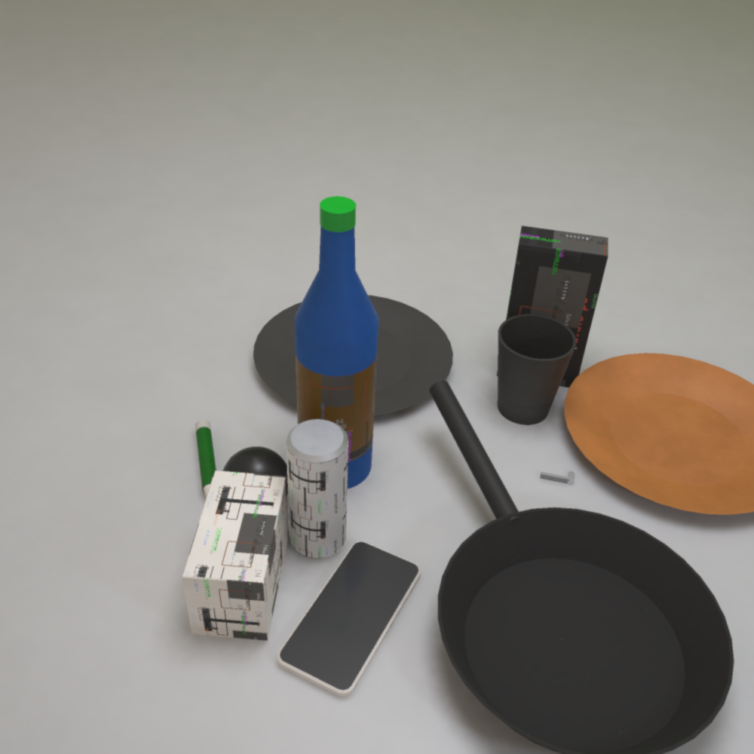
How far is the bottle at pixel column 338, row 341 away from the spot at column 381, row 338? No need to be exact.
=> 0.32 m
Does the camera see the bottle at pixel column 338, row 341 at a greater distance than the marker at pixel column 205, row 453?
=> nope
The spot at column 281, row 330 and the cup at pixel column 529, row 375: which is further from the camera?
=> the spot at column 281, row 330
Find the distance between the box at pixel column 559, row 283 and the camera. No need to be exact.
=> 0.91 m
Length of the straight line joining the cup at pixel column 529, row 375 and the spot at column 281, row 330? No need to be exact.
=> 0.32 m
